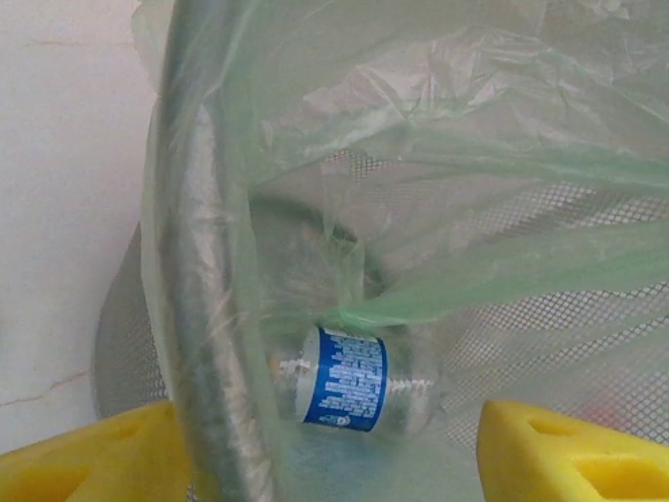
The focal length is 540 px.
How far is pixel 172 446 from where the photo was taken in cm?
8.4

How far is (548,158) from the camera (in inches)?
9.59

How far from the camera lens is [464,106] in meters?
0.23

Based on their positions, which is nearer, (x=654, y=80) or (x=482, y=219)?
(x=654, y=80)

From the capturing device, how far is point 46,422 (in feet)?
0.92

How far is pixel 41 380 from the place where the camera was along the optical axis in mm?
284

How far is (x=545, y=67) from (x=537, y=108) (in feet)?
0.06

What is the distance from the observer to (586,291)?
0.27 m

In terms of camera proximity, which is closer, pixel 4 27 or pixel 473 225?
pixel 473 225

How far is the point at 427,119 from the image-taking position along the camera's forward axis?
0.23 metres

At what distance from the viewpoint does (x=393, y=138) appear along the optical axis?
0.24 metres

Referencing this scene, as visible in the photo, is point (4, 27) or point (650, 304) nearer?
point (650, 304)

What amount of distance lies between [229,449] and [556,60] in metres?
0.21

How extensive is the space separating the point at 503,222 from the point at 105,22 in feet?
0.97

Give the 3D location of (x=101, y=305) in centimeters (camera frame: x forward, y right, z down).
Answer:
(30.8, -13.5, 3.1)

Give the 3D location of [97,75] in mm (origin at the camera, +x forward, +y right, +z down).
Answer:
(344, -157, -116)

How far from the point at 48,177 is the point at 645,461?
32.8 cm

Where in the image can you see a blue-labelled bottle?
(352, 378)
